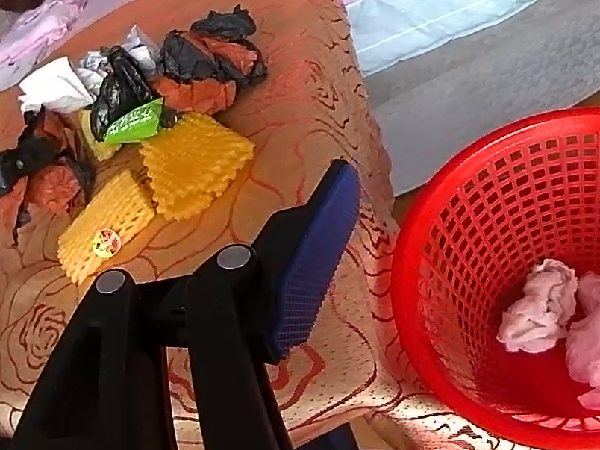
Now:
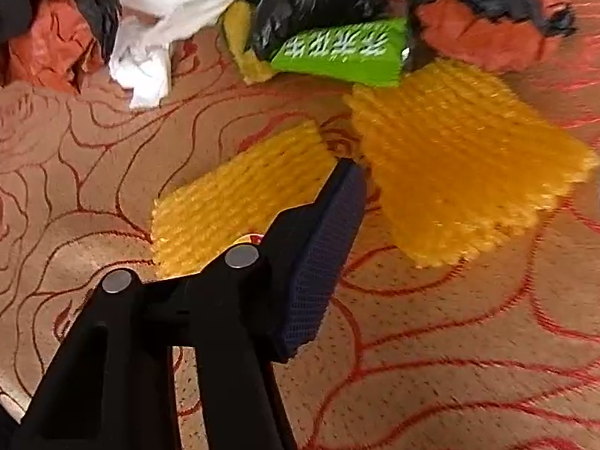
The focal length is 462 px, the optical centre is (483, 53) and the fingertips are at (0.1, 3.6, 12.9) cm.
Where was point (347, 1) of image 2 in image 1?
[137, 95]
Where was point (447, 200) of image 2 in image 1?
[179, 183]
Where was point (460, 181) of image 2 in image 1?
[189, 176]
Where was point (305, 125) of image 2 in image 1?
[124, 171]
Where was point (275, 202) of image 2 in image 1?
[113, 216]
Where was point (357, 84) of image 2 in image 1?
[142, 140]
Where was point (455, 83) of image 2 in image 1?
[189, 125]
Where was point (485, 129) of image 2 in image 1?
[201, 145]
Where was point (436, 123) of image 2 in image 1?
[179, 150]
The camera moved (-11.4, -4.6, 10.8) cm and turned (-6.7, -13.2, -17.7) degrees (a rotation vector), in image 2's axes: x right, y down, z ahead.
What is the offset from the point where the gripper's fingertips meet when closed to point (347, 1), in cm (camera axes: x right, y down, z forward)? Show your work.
Same point in image 1: (137, 95)
Lens distortion: too large to triangulate
Depth ≈ 19.4 cm
Right of the camera ≈ -5.9 cm
Down from the camera ≈ -2.3 cm
From the fingertips = (right, down, depth) - fingertips = (-5.9, -2.3, 19.4) - (0.1, 3.6, 12.9) = (-6.0, -5.9, 6.5) cm
Would the fingertips close on that exact spot? no
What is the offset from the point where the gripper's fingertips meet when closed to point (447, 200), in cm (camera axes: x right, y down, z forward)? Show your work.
Same point in image 1: (179, 183)
Lens distortion: large, but it has little effect on this depth
Without the rotation = (179, 183) rotated by (6.7, 13.2, 17.7) degrees = (302, 45)
Disparity in y = 45 - 200 = -155 px
Pixels from centre = 45 - 53 = -8 px
Depth = (focal length × move down - pixels from centre × move ahead) / disparity = (462 × (-4.6) - (-8) × 10.8) / (-155) = (-2125.2 - (-86.4)) / (-155) = -2038.8 / (-155) = 13.2 cm
Right of the camera ≈ -1.1 cm
Down from the camera ≈ 4.4 cm
From the fingertips = (right, down, depth) - fingertips = (-1.1, 4.4, 13.2) - (0.1, 3.6, 12.9) = (-1.2, 0.8, 0.3) cm
Would the fingertips close on that exact spot? yes
